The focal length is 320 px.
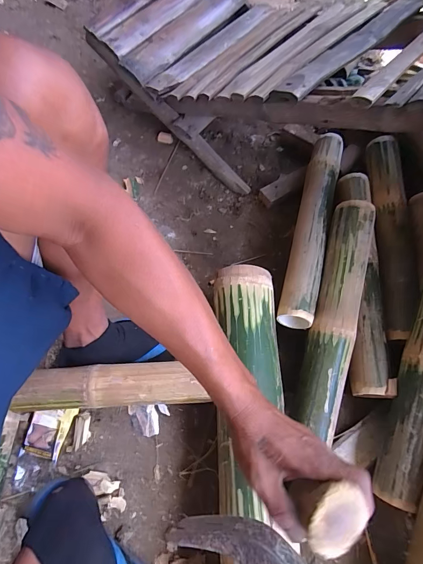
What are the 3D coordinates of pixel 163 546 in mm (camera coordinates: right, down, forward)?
(-77, 425, 502)

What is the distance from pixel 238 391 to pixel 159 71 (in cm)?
77.7

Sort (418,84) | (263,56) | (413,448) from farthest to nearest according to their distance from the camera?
(263,56) → (413,448) → (418,84)

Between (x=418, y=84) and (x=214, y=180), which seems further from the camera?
(x=214, y=180)

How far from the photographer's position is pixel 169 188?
799 mm

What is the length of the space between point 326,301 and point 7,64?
20.67 inches

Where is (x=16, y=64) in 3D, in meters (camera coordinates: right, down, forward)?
(-0.146, -0.162, 0.249)

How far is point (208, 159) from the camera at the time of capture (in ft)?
2.636

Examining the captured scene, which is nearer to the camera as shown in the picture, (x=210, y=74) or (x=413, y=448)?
(x=413, y=448)

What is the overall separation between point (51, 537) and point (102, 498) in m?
0.107

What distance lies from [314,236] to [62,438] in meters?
0.589

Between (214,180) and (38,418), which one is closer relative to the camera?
(38,418)

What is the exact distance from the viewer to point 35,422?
1.794ft

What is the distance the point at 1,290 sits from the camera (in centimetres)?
31.7

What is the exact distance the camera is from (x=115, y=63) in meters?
0.752

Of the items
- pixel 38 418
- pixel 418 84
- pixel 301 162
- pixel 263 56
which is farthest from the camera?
pixel 301 162

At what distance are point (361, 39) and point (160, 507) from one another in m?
0.899

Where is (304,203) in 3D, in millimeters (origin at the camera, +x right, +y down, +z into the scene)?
(195, -163, 672)

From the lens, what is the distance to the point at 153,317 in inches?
11.26

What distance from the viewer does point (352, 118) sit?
478 millimetres

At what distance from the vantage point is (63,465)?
546 mm

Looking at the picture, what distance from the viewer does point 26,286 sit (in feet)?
1.082

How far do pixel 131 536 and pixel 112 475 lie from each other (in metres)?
0.095
